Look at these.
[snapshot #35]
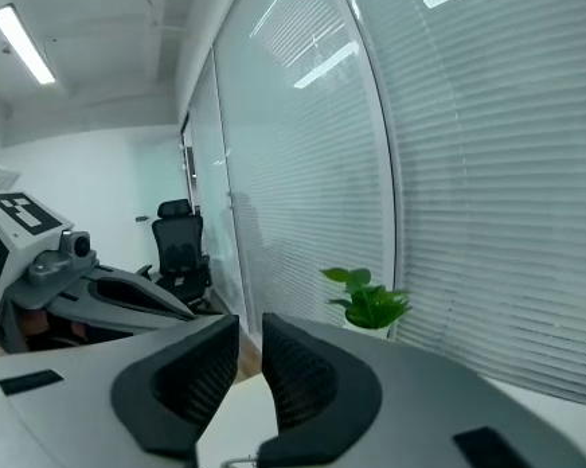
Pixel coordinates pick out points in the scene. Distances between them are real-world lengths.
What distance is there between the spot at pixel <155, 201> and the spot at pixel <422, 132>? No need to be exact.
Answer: Roughly 3.2 metres.
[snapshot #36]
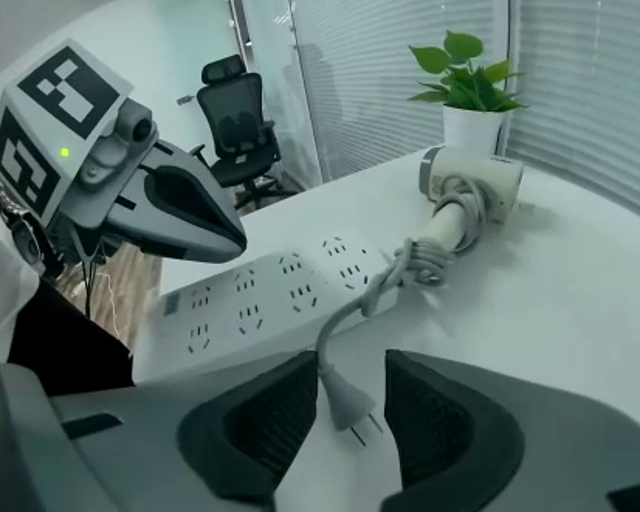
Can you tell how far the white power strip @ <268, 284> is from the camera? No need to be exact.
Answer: Roughly 0.2 metres.
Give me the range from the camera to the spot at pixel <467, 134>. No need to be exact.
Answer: Roughly 0.3 metres.
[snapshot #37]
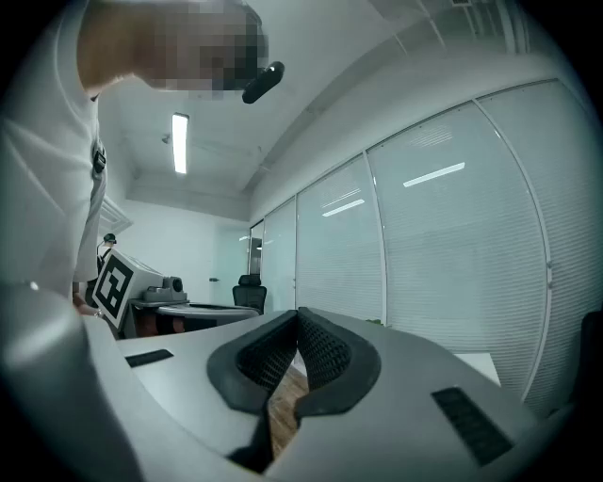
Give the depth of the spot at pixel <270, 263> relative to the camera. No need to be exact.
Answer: Roughly 2.3 metres.
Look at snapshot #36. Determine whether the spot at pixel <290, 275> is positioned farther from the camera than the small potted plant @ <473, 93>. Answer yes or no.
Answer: No.
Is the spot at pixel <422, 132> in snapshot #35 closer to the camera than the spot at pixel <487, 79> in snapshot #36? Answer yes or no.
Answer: No.
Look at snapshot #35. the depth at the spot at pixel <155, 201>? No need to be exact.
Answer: Roughly 2.5 metres.
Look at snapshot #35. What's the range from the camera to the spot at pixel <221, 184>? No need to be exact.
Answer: Roughly 1.5 metres.
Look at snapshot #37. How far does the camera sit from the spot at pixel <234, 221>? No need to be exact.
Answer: Roughly 3.3 metres.
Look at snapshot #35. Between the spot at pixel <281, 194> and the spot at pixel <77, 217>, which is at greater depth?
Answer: The spot at pixel <77, 217>.
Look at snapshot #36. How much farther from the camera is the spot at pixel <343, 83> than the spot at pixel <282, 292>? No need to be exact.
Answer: Roughly 0.6 metres.
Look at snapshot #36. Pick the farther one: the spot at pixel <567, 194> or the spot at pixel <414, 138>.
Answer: The spot at pixel <414, 138>.
